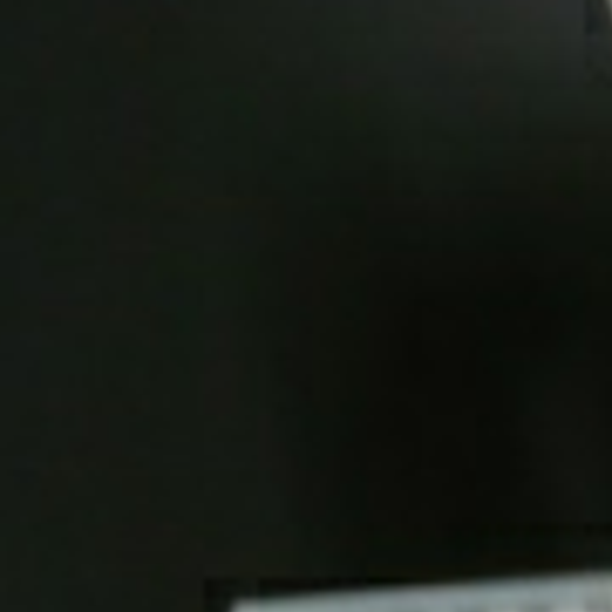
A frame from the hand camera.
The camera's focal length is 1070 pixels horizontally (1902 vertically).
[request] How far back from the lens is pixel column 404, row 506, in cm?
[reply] 22.7 cm.
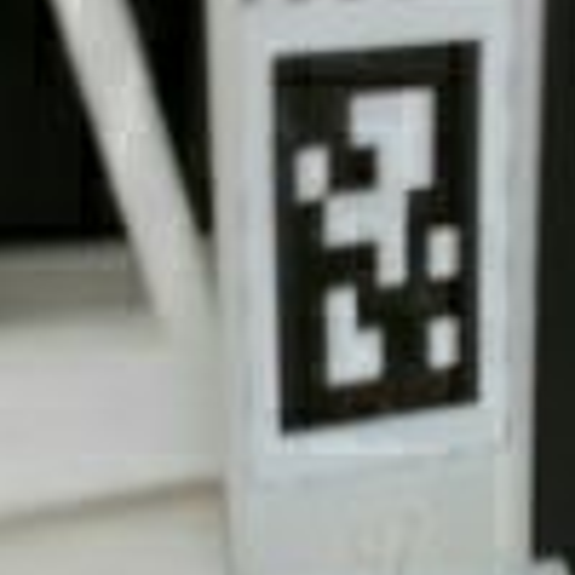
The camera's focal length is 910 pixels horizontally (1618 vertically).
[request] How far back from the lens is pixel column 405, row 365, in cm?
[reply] 8.8 cm.
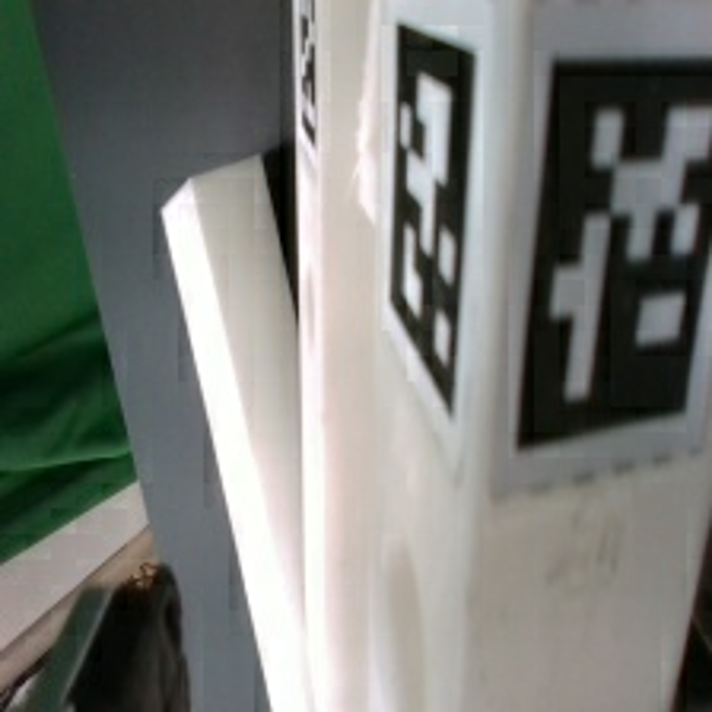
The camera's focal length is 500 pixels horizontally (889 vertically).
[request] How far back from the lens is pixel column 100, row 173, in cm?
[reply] 26.1 cm.
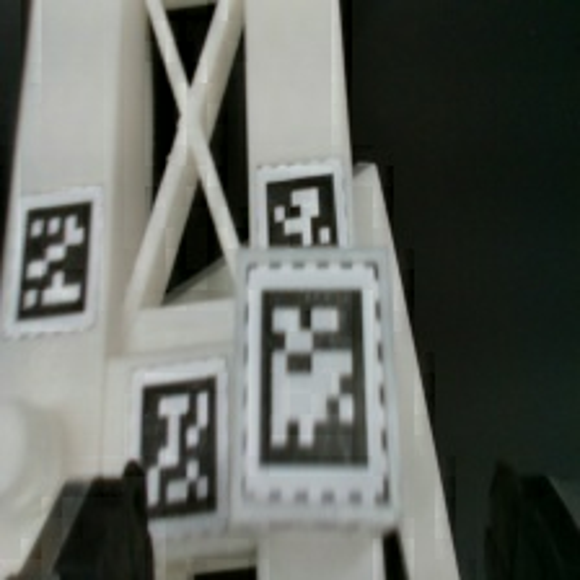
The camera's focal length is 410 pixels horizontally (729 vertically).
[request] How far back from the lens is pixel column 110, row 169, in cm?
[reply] 11.2 cm.
